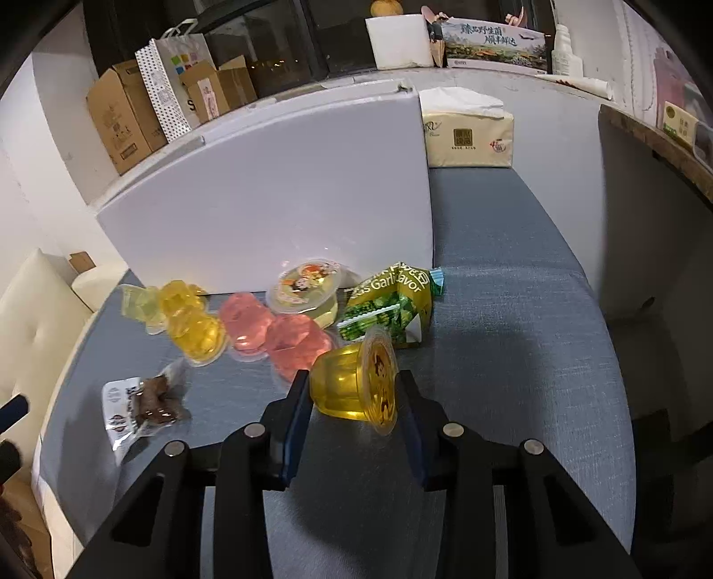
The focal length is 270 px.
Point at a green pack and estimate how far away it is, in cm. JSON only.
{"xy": [395, 298], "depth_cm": 13.8}
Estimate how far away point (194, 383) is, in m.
0.167
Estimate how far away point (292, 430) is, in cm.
7.9
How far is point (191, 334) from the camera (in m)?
0.173
